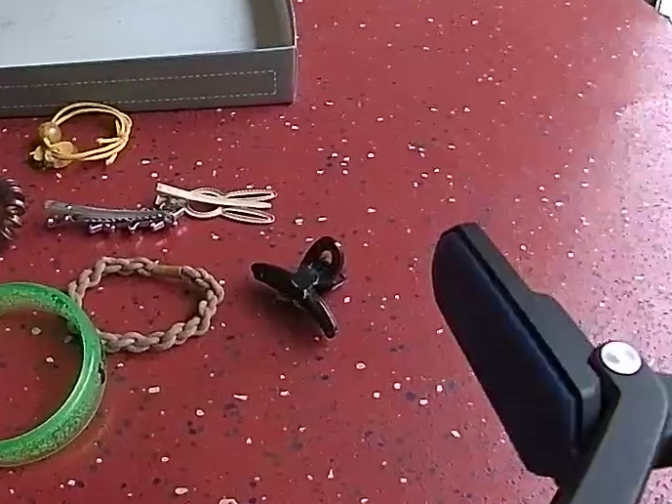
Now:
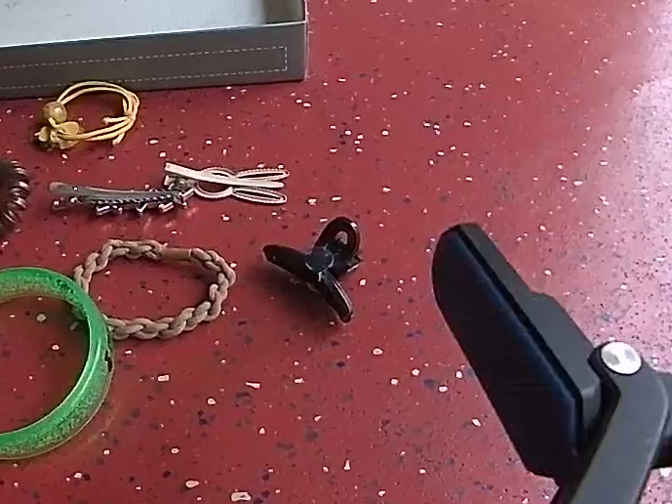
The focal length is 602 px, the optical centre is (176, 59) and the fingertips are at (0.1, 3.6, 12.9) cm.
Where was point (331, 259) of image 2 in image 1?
[316, 277]
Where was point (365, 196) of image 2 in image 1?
[350, 217]
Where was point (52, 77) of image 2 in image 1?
[46, 98]
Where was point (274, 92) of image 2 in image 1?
[263, 114]
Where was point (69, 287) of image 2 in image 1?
[64, 302]
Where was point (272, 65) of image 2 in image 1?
[262, 89]
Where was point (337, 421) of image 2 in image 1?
[322, 432]
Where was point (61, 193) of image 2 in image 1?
[56, 211]
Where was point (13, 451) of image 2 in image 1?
[9, 458]
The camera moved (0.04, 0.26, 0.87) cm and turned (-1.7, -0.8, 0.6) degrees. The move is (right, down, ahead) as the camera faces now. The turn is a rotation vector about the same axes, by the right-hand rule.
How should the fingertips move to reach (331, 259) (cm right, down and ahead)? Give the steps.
In image 1: (316, 277)
Lens distortion: too large to triangulate
Estimated depth ≈ 20.0 cm
Right of the camera ≈ 5.5 cm
Down from the camera ≈ 7.1 cm
From the fingertips = (right, down, depth) - fingertips = (5.5, 7.1, 20.0) - (0.1, 3.6, 12.9) = (5.4, 3.5, 7.1) cm
Between the fingers? no
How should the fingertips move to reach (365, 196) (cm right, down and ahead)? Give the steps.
In image 1: (350, 217)
Lens distortion: small
Corrected for the turn = (350, 217) rotated by (1.7, 0.8, -0.6) degrees = (359, 197)
Disparity in x = 359 - 365 = -6 px, too small to triangulate
Estimated depth ≈ 24.5 cm
Right of the camera ≈ 8.1 cm
Down from the camera ≈ 5.9 cm
From the fingertips = (right, down, depth) - fingertips = (8.1, 5.9, 24.5) - (0.1, 3.6, 12.9) = (8.0, 2.3, 11.6) cm
Between the fingers? no
